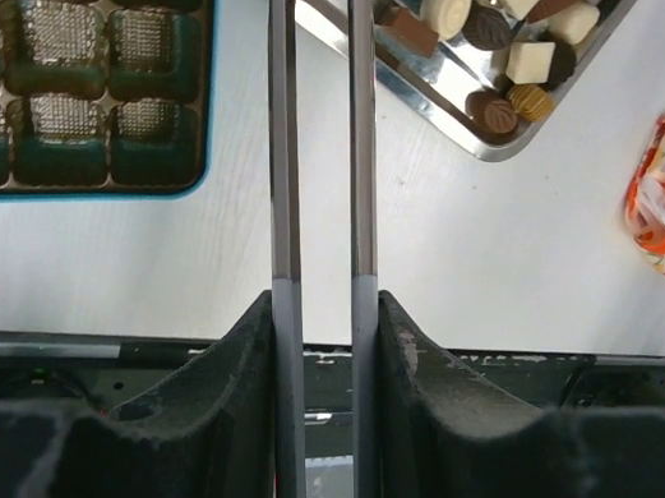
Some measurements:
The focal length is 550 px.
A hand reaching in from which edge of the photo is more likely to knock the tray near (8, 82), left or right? Left
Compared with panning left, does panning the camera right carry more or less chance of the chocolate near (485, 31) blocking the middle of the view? More
